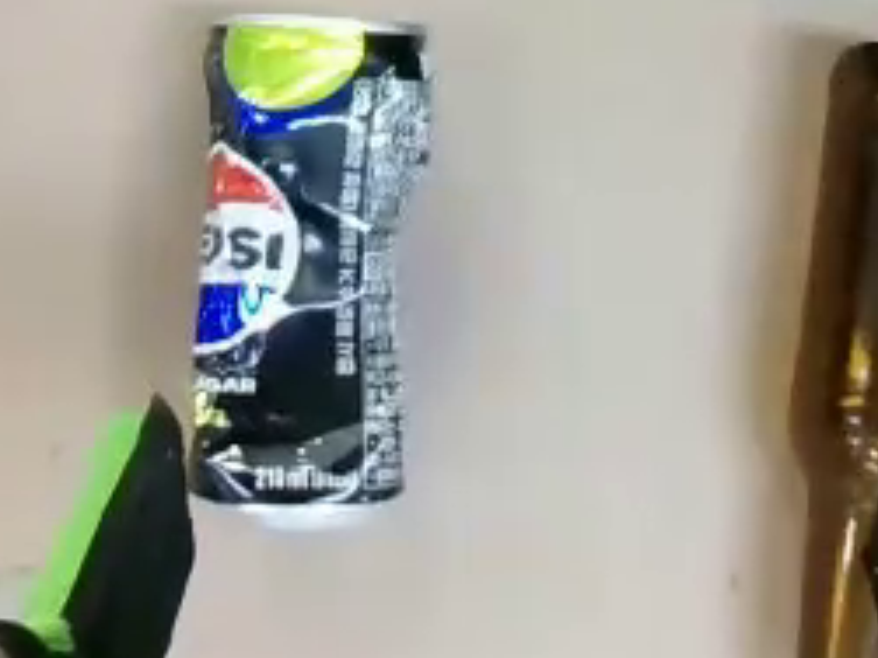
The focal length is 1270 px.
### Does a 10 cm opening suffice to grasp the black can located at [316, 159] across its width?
yep

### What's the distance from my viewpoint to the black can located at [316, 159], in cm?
27.1 cm

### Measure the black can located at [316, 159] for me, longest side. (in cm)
10.9 cm

